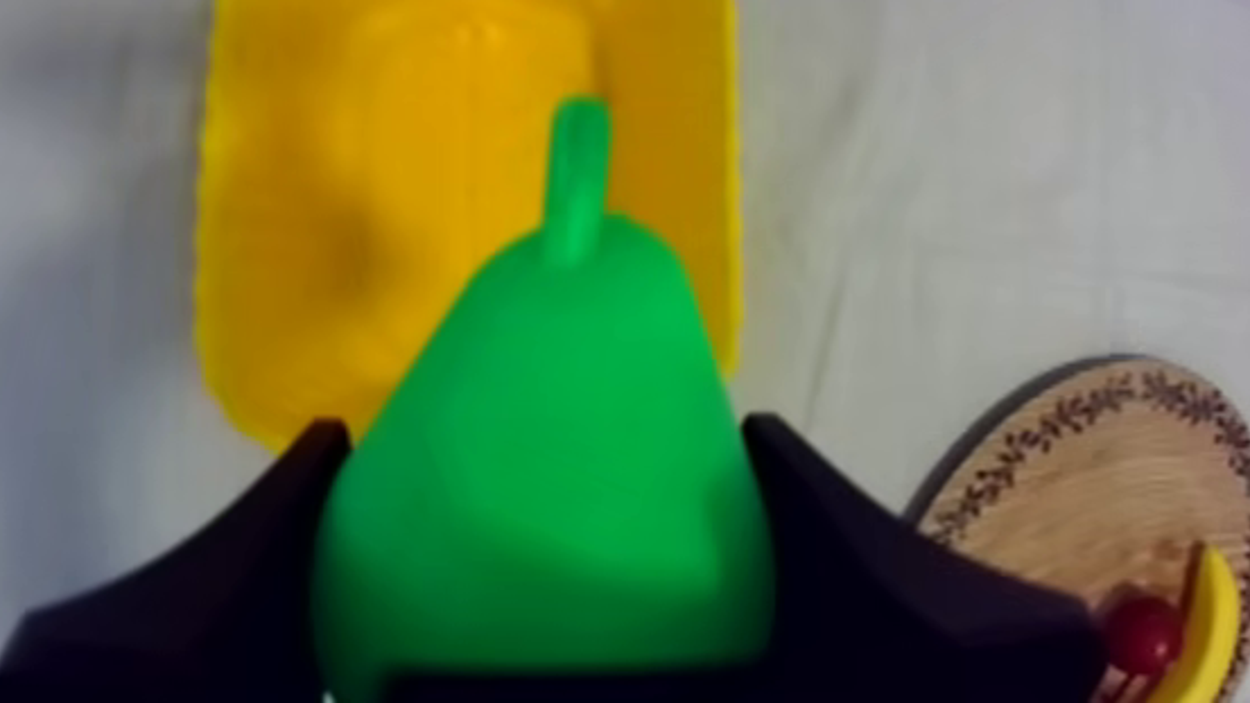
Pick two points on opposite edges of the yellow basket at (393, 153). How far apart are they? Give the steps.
True size: about 19.1 cm
Edges: (202, 153), (735, 153)
Size in pixels = 735 - 202 = 533 px
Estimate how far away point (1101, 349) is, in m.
0.418
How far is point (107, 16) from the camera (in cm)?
39.8
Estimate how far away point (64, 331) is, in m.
0.394
